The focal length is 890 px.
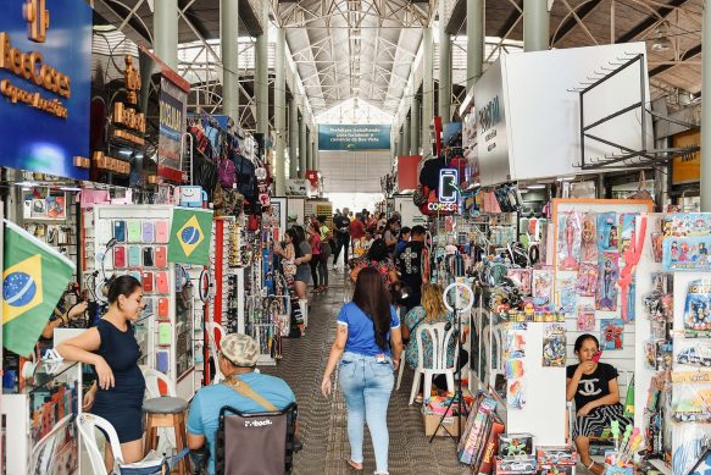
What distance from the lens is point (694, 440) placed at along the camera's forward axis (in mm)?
4613

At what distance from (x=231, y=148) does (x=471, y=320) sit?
13.9 feet

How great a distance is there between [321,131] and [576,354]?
27.9m

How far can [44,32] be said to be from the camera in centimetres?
512

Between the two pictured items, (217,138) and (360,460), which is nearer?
(360,460)

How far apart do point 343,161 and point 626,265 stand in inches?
1780

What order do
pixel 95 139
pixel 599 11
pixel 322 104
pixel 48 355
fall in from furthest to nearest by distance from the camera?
1. pixel 322 104
2. pixel 599 11
3. pixel 95 139
4. pixel 48 355

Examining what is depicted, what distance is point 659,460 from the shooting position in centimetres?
490

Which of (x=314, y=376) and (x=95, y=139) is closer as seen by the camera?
(x=95, y=139)

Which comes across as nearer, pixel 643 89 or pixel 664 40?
pixel 643 89

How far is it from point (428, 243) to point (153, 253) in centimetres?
766

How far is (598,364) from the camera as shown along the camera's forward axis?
6539 millimetres

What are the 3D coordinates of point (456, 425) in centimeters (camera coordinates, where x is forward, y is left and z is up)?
(773, -89, -165)

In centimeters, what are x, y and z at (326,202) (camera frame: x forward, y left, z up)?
(3401, 112, 135)

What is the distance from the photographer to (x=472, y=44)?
1497 cm

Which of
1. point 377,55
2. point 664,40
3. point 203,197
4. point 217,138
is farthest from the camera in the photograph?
point 377,55

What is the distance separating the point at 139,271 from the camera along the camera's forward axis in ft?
22.6

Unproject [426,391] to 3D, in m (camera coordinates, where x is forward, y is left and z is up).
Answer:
(8.22, -0.66, -1.43)

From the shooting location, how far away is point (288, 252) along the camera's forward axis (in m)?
13.9

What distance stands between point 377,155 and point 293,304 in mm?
36842

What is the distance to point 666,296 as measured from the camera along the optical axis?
4.89 meters

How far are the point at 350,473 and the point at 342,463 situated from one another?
0.28 m

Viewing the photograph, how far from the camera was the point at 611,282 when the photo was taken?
21.4 ft
